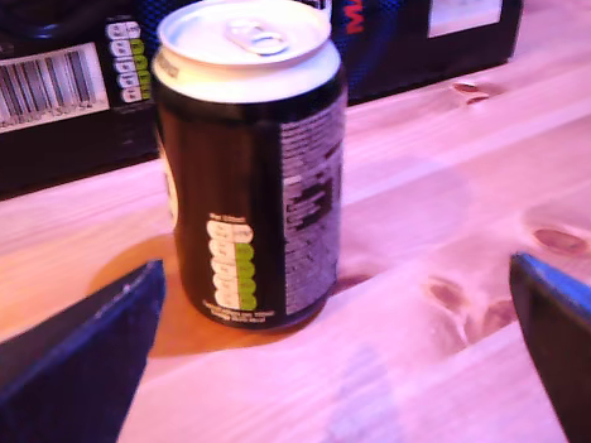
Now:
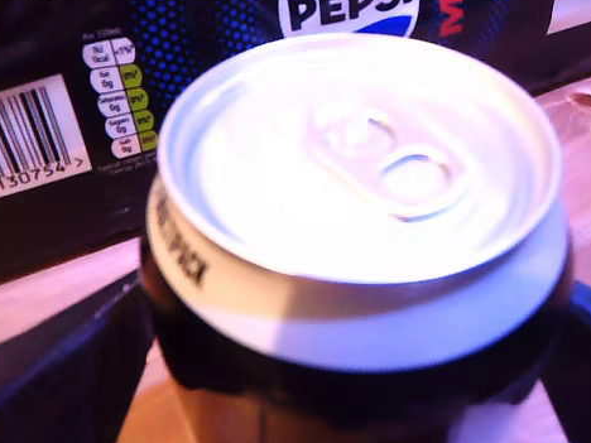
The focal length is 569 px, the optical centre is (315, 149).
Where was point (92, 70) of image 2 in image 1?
[113, 41]
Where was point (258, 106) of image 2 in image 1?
[204, 20]
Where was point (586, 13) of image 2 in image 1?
[457, 23]
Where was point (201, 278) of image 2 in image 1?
[176, 75]
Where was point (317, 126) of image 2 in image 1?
[229, 26]
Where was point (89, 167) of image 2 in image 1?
[107, 106]
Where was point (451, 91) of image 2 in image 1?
[293, 17]
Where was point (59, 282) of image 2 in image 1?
[83, 188]
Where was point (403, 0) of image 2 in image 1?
[320, 7]
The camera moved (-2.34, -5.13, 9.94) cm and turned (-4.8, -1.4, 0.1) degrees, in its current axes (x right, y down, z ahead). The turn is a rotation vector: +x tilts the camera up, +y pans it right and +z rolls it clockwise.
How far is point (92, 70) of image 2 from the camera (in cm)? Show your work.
In image 1: (113, 41)
Lens distortion: small
Corrected for the turn = (113, 41) rotated by (4.8, 1.4, -0.1) degrees = (125, -8)
Shift in y = -8 - 70 = -78 px
Pixels from centre = -8 - 149 = -157 px
Depth = (focal length × move down - pixels from centre × move ahead) / shift = (569 × (-5.13) - (-157) × 9.94) / (-78) = (-2918.97 - (-1560.58)) / (-78) = -1358.39 / (-78) = 17.4 cm
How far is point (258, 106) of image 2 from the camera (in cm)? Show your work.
In image 1: (204, 20)
Lens distortion: small
Corrected for the turn = (204, 20) rotated by (4.8, 1.4, -0.1) degrees = (216, -30)
Shift in y = -30 - 106 = -136 px
Pixels from centre = -30 - 149 = -179 px
Depth = (focal length × move down - pixels from centre × move ahead) / shift = (569 × (-5.13) - (-179) × 9.94) / (-136) = (-2918.97 - (-1779.26)) / (-136) = -1139.71 / (-136) = 8.4 cm
